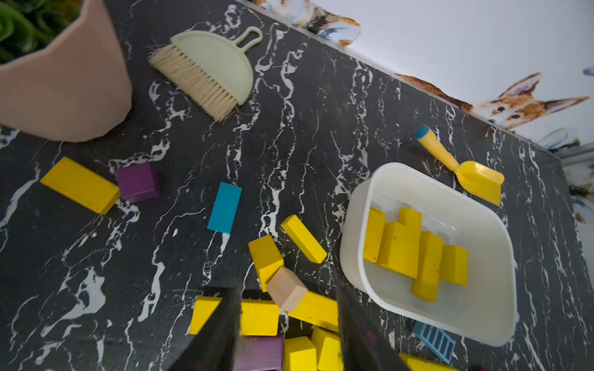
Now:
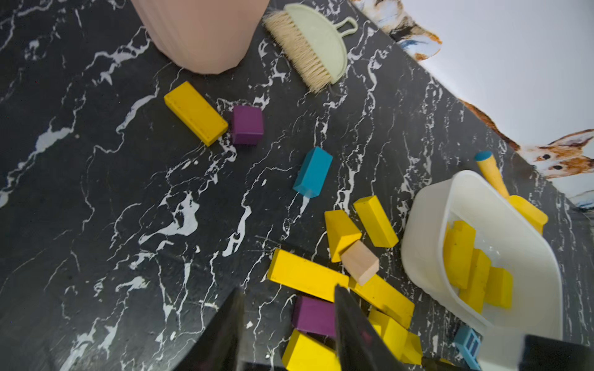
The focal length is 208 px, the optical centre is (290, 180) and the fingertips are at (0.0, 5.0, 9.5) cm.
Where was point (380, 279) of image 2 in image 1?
[316, 295]
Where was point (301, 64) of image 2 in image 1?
[198, 96]
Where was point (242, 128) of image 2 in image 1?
[128, 191]
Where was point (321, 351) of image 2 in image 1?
out of view
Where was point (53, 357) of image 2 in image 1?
out of view
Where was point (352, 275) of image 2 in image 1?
[277, 304]
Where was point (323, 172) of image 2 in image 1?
[233, 207]
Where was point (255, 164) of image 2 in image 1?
[162, 216]
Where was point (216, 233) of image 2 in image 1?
[128, 300]
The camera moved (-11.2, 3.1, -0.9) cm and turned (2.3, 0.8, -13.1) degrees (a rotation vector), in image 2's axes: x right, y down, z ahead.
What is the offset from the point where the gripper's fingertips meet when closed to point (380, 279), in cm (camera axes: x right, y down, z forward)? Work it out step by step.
In image 1: (316, 295)
Lens distortion: small
With the camera's turn undone = (316, 295) rotated by (-2.3, -0.8, 13.1) degrees = (285, 309)
Shift in x = 285 - 380 = -95 px
Pixels from centre = 285 - 290 = -5 px
Depth = (focal length * move right - pixels from centre * move ahead) / shift = (208 * (-11.2) - (-5) * (-0.9)) / (-95) = (-2329.6 - 4.5) / (-95) = -2334.1 / (-95) = 24.6 cm
Right of the camera ~ 10.6 cm
Down from the camera ~ 10.9 cm
Offset = (right, down, depth) - fingertips = (10.6, 10.9, 24.6) - (0.0, 5.0, 9.5) = (10.6, 5.9, 15.1) cm
Would the fingertips close on that exact spot? no
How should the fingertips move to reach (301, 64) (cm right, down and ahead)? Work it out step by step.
In image 1: (198, 96)
Lens distortion: small
With the camera's turn undone = (198, 96) rotated by (-2.3, -0.8, 13.1) degrees = (216, 86)
Shift in x = 216 - 301 = -85 px
Pixels from centre = 216 - 290 = -74 px
Depth = (focal length * move right - pixels from centre * move ahead) / shift = (208 * (-11.2) - (-74) * (-0.9)) / (-85) = (-2329.6 - 66.6) / (-85) = -2396.2 / (-85) = 28.2 cm
Right of the camera ~ 1.4 cm
Down from the camera ~ -14.7 cm
Offset = (right, down, depth) - fingertips = (1.4, -14.7, 28.2) - (0.0, 5.0, 9.5) = (1.4, -19.7, 18.7) cm
Would the fingertips close on that exact spot? no
